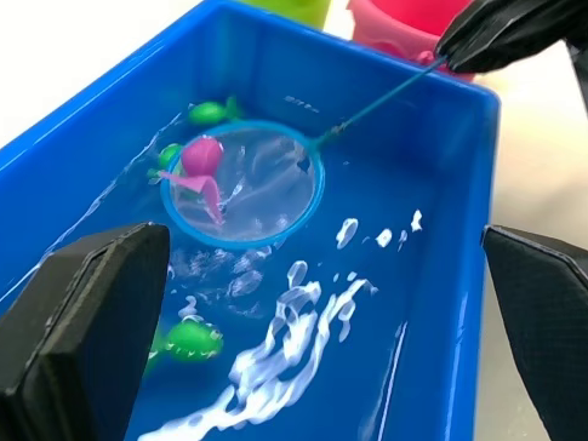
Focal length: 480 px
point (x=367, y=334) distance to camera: 21.2cm
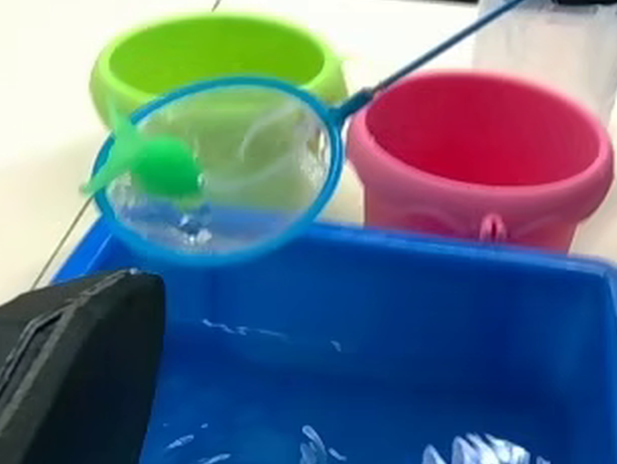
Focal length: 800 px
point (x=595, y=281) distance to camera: 25.4cm
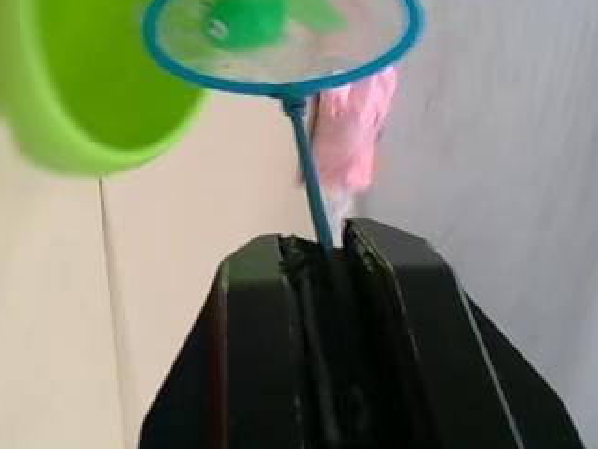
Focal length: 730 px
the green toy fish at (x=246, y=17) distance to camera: 21.5cm
